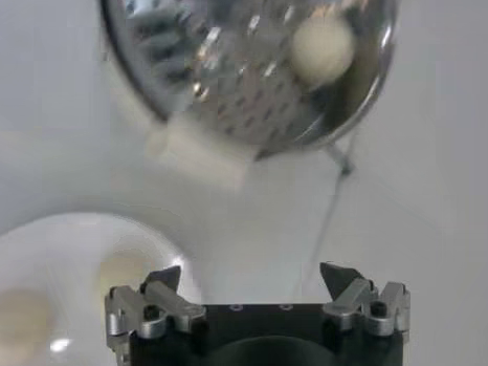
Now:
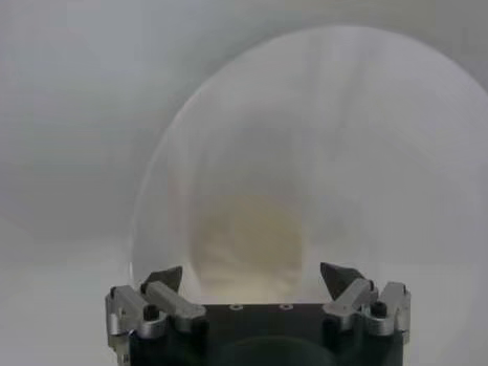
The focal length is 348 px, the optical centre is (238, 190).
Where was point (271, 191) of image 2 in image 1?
[43, 291]
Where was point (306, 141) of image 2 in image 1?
[75, 265]
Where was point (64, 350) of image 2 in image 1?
out of view
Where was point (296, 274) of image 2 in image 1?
[46, 345]
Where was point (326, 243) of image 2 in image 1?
[72, 329]
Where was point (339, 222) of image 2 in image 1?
[85, 317]
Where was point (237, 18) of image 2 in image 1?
[51, 185]
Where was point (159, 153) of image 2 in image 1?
out of view
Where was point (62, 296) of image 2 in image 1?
out of view
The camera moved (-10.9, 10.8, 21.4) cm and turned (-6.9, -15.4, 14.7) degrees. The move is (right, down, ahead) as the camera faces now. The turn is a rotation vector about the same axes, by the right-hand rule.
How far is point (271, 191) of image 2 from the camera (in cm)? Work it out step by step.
In image 1: (43, 291)
Lens distortion: small
Corrected for the turn = (43, 291) rotated by (6.9, 15.4, -14.7) degrees = (177, 269)
Shift in x = 177 - 271 = -94 px
Pixels from centre = 177 - 238 = -61 px
Depth = (focal length * move right - pixels from centre * move ahead) / shift = (348 * (-10.9) - (-61) * 21.4) / (-94) = (-3793.2 - (-1305.4)) / (-94) = -2487.8 / (-94) = 26.5 cm
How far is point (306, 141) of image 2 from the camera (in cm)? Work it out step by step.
In image 1: (75, 265)
Lens distortion: small
Corrected for the turn = (75, 265) rotated by (6.9, 15.4, -14.7) degrees = (196, 242)
Shift in x = 196 - 306 = -110 px
Pixels from centre = 196 - 238 = -42 px
Depth = (focal length * move right - pixels from centre * move ahead) / shift = (348 * (-10.9) - (-42) * 21.4) / (-110) = (-3793.2 - (-898.8)) / (-110) = -2894.4 / (-110) = 26.3 cm
